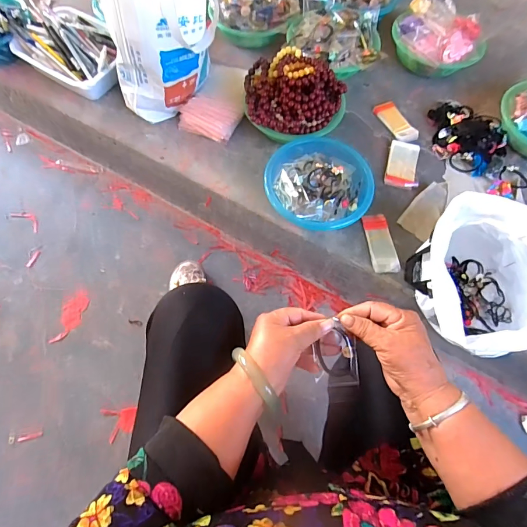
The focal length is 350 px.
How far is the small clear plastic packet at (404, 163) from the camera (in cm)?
83.0
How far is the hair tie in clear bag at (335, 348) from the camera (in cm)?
40.5
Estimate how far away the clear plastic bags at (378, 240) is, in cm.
75.6
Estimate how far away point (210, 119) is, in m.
0.829
